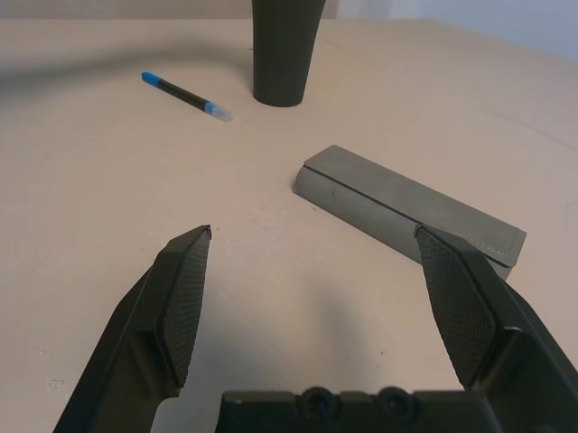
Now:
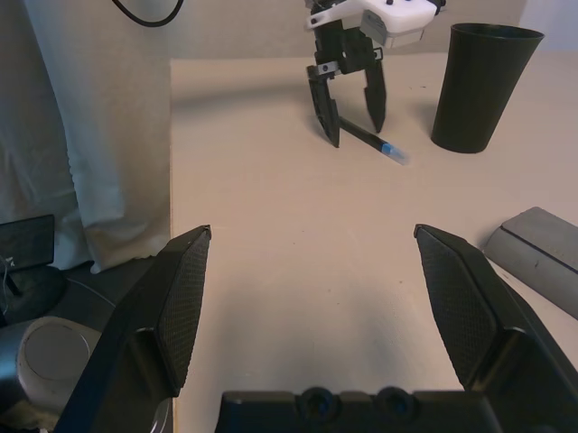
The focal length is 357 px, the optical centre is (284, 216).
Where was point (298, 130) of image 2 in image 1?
[114, 95]
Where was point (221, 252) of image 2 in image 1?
[16, 230]
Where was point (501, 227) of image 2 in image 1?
[305, 166]
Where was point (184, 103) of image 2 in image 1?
out of view
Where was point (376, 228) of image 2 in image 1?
[197, 183]
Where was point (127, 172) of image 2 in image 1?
out of view
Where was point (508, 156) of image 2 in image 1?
[321, 108]
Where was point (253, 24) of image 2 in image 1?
out of view
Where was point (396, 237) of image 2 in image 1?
[217, 189]
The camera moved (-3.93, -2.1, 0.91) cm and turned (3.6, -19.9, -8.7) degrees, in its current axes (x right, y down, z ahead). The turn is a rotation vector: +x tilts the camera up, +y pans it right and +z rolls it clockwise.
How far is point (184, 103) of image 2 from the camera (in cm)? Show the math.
Match in image 1: out of view, so can't triangulate
Depth by eye ~ 47.2 cm
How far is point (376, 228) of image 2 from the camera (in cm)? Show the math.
Match in image 1: (197, 183)
Lens distortion: small
Without the rotation = (197, 183) rotated by (-3.6, 19.9, 8.7) degrees = (327, 203)
Disparity in x = 327 - 376 = -49 px
Pixels from centre = 327 - 284 = 43 px
Depth = (focal length * move right - pixels from centre * move ahead) / disparity = (357 * (-3.93) - 43 * 0.91) / (-49) = (-1403.01 - 39.13) / (-49) = -1442.14 / (-49) = 29.4 cm
